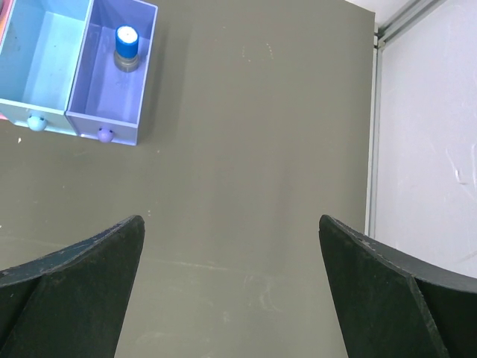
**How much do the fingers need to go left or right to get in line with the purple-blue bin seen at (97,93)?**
About 0.19 m to the left, I think.

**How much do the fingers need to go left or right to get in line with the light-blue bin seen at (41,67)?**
About 0.25 m to the left, I think.

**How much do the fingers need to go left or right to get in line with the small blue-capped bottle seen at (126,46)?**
About 0.13 m to the left, I think.

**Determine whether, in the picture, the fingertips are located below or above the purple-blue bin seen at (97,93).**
In the picture, the fingertips are below the purple-blue bin seen at (97,93).

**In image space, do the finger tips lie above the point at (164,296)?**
Yes.

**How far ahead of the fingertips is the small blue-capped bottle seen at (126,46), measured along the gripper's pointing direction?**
About 0.28 m.

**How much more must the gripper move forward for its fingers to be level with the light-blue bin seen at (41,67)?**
0.28 m along the approach axis.

